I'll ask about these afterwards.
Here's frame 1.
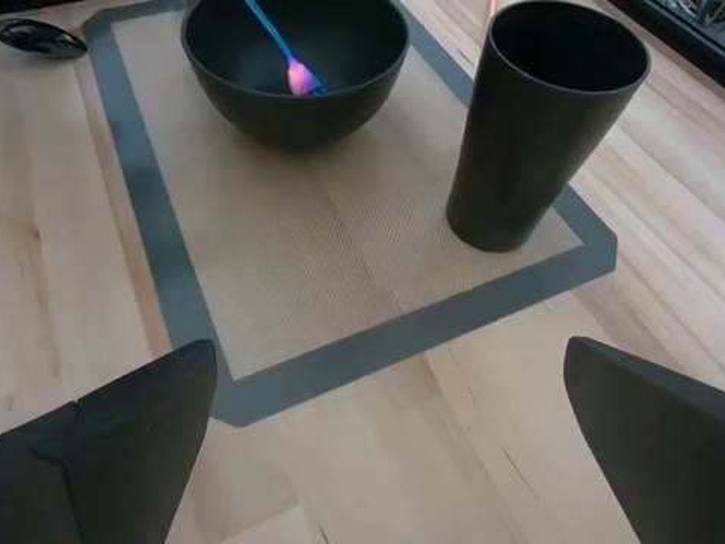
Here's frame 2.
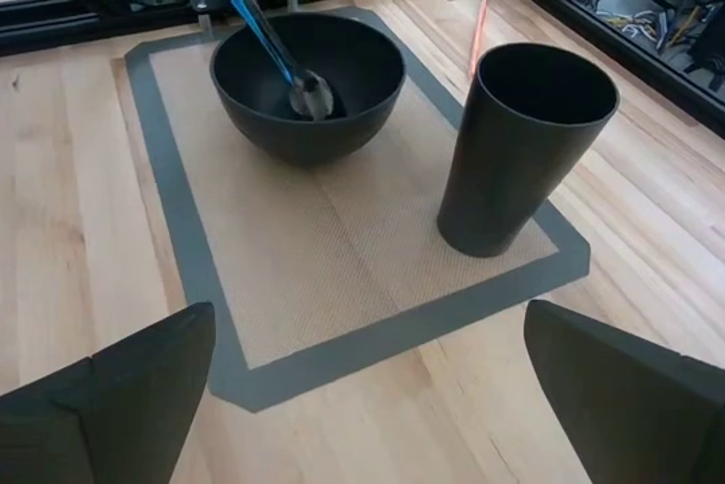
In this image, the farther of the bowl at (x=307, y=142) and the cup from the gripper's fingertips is the bowl.
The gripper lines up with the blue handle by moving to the left.
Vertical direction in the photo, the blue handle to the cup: down.
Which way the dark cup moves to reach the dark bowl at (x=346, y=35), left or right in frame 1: left.
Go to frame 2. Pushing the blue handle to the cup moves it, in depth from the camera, closer
